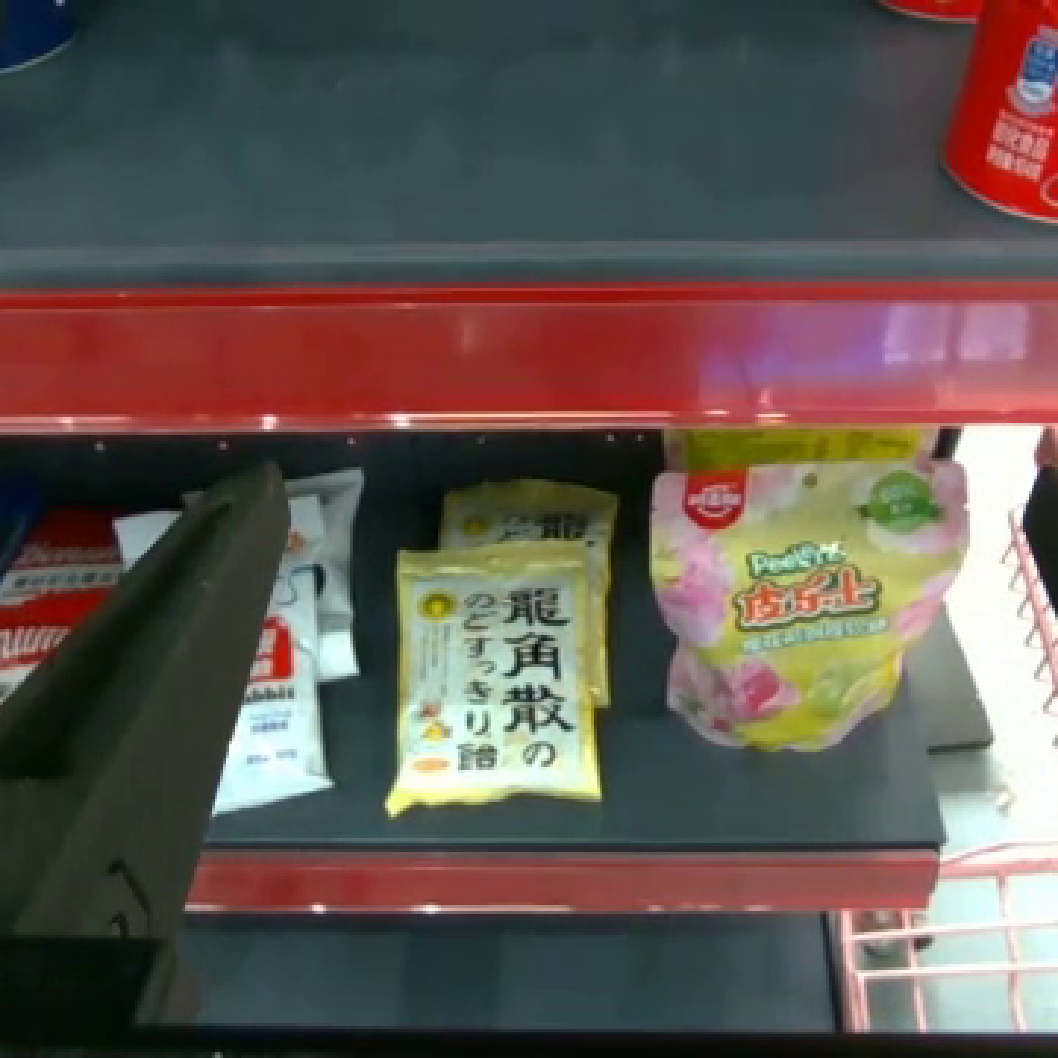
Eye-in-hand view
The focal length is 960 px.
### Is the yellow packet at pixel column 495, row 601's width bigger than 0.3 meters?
nope

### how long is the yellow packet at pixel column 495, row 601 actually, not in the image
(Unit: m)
roughly 0.177 meters

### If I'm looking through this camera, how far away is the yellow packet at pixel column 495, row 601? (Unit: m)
roughly 0.671 meters

